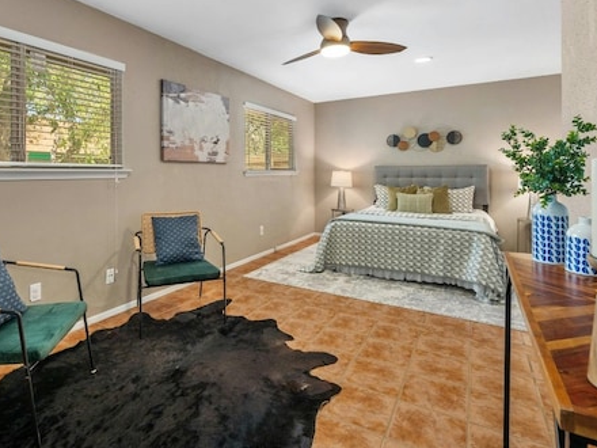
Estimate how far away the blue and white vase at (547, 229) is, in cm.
141.6
